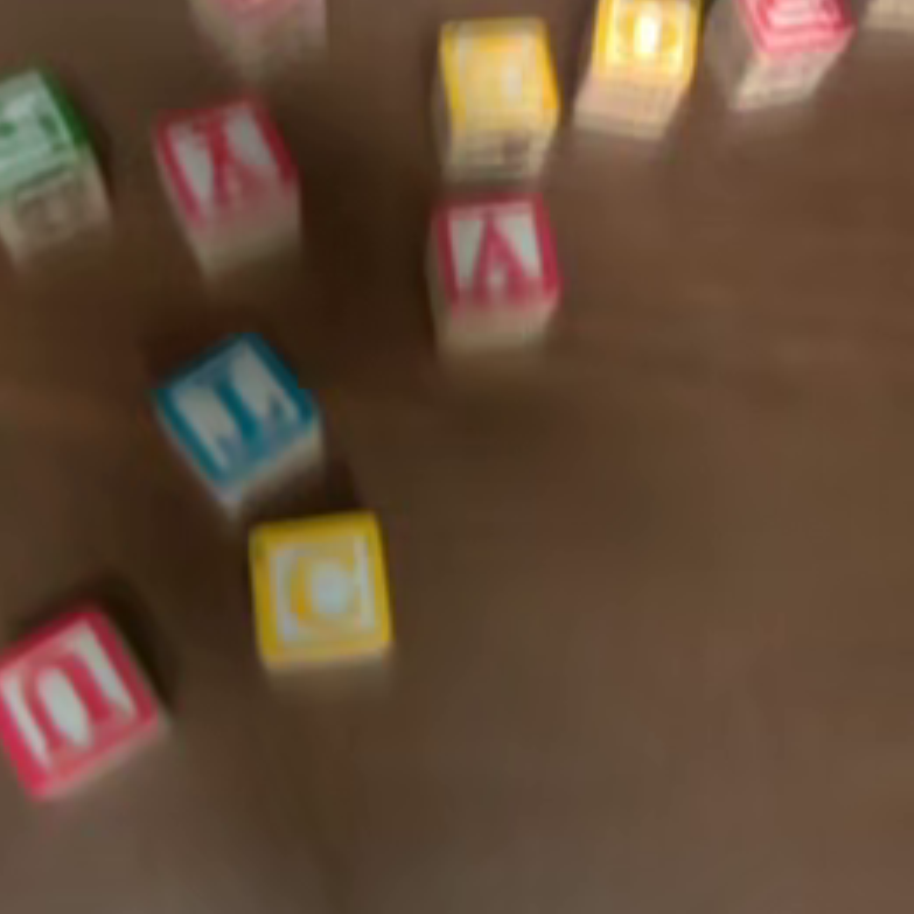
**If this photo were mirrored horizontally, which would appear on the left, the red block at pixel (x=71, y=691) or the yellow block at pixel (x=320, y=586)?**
The yellow block

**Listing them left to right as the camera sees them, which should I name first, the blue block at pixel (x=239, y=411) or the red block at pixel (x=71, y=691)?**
The red block

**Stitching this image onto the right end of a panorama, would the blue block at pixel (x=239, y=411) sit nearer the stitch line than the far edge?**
Yes

